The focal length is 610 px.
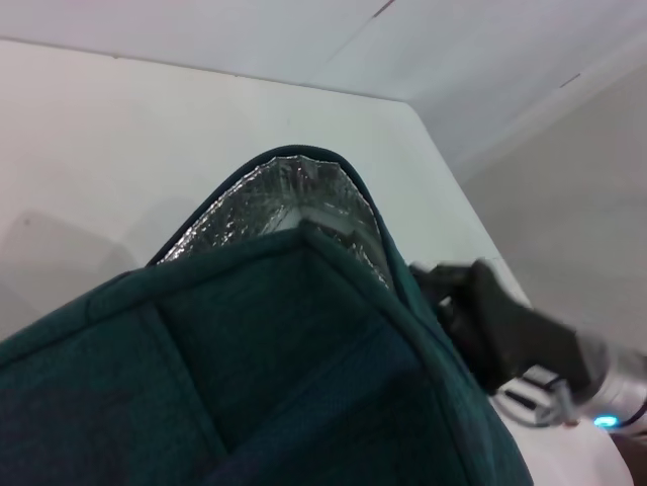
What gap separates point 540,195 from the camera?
1.471m

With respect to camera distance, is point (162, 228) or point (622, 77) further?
point (622, 77)

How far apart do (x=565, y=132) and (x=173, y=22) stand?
1.180 meters

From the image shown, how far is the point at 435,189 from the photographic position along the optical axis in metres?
0.796

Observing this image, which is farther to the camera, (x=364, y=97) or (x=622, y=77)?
(x=622, y=77)

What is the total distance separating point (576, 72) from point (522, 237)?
1.603ft

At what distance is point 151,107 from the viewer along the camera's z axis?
46.3cm

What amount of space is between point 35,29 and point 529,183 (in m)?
1.279

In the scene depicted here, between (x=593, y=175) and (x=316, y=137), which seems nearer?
(x=316, y=137)

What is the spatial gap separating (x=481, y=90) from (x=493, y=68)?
77mm

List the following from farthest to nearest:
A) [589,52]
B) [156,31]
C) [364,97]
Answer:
1. [589,52]
2. [364,97]
3. [156,31]

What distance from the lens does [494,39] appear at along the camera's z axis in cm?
78.1

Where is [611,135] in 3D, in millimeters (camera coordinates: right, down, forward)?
(652, -245, 1380)

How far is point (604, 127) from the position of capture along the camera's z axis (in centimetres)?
138.3

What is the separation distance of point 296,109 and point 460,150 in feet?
2.348

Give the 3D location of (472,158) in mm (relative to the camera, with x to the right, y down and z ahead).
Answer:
(349, -196, 1385)

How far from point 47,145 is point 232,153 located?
165mm

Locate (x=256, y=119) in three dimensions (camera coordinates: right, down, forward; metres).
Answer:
(-0.055, -0.115, 0.562)

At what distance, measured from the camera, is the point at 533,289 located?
1.529 m

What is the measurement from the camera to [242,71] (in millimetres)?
567

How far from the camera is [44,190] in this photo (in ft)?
1.177

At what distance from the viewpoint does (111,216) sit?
1.265ft

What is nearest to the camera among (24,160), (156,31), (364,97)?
(24,160)
